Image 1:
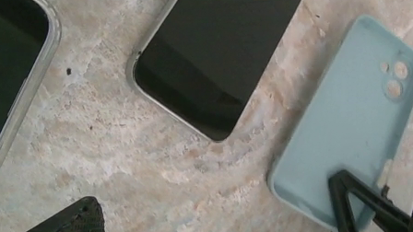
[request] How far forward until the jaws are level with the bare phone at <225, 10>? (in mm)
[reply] 126
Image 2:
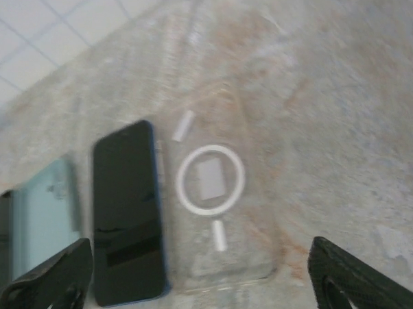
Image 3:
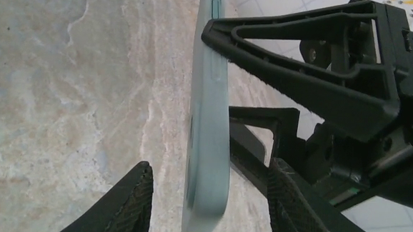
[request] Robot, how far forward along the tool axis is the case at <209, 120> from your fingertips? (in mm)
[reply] 16
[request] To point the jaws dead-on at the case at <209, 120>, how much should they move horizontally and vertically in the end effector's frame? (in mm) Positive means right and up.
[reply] (+0, +11)
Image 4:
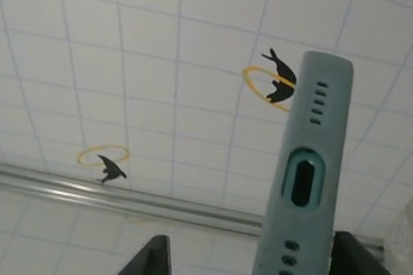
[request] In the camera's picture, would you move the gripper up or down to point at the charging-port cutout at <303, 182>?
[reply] up
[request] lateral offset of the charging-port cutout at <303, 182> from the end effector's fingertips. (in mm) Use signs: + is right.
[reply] +10
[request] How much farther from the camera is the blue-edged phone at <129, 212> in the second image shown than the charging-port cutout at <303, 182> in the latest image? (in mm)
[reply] 127
